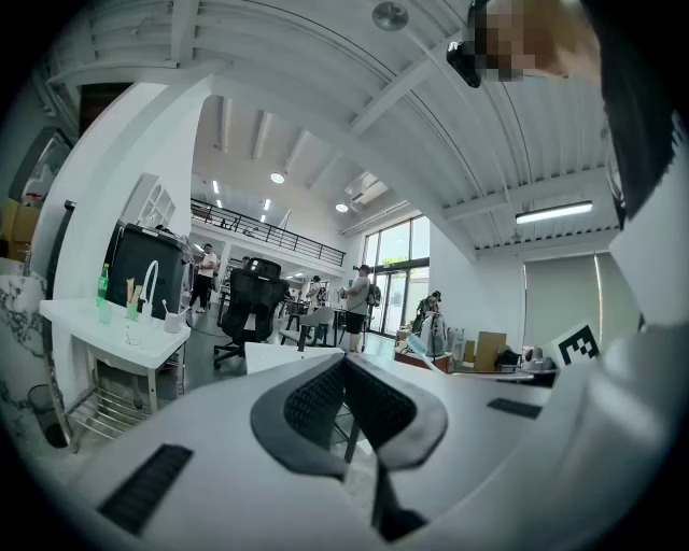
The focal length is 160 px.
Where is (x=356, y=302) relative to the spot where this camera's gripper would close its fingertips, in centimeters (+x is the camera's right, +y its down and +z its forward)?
(21.8, 42.7, 257.3)

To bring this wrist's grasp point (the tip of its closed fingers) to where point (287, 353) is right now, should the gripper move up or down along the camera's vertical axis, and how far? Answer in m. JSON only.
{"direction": "down", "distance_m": 0.433}

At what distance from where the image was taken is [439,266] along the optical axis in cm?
404.7

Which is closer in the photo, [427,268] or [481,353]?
[481,353]

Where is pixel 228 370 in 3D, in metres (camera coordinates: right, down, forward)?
(-1.057, 0.892, 1.183)

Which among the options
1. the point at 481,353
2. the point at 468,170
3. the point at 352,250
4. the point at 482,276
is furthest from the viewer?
the point at 352,250

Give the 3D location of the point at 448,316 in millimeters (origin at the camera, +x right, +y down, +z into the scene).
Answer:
(2629, 1069, 3583)

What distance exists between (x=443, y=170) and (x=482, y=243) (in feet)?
7.93

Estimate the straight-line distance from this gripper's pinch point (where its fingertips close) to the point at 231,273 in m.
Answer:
1.39

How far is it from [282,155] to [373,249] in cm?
513.9

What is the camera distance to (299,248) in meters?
6.55

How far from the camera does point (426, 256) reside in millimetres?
4694

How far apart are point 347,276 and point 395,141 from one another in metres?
6.20

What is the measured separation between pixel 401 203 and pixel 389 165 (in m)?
3.98

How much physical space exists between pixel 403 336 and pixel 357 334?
1784 millimetres

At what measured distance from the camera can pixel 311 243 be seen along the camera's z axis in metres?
6.83

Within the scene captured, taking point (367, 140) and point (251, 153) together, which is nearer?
point (367, 140)

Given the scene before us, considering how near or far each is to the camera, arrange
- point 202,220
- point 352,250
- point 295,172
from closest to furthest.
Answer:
point 202,220 → point 295,172 → point 352,250

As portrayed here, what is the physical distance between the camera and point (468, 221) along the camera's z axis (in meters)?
2.36

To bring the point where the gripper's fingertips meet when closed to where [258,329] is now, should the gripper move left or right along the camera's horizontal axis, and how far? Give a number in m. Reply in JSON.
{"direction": "left", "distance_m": 0.789}

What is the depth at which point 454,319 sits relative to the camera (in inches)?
135.62

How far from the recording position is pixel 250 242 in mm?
5313

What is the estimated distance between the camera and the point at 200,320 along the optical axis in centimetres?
250.7

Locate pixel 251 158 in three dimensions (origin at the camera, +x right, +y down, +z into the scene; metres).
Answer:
(-3.558, -4.490, 4.998)

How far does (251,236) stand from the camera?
17.581 ft

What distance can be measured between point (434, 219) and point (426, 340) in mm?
1825

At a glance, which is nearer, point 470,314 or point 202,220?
point 470,314
